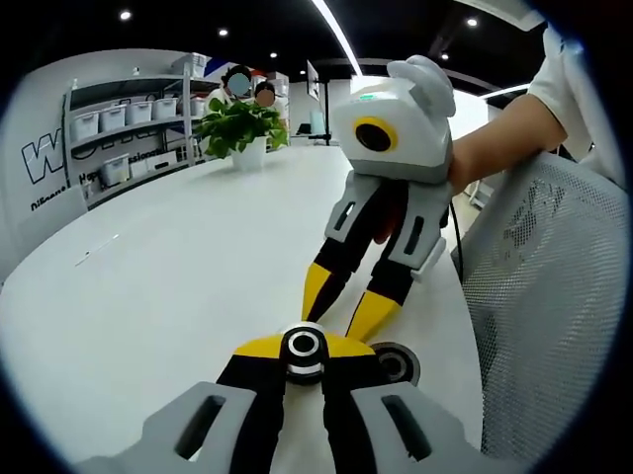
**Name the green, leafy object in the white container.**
A potted plant.

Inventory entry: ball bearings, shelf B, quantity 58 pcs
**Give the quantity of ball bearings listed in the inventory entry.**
The entry lists 58 pcs of ball bearings.

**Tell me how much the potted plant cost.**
Can't tell from the photo.

**So how far away from us is the spot at 176,125 in this picture? Give it in cm.**
It's about 203.9 cm away.

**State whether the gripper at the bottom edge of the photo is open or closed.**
Closed on a round object.

**More than 8 cm between the camera and the wheel @ 304,348? Yes or no?**
Yes.

**Hey, which is nearer the camera, the spot at 134,254 or the spot at 310,133?**
The spot at 134,254 is the nearer one.

**Guess how far the spot at 413,293 is from the lens. Give it in cm.**
Somewhere near 18.2 cm.

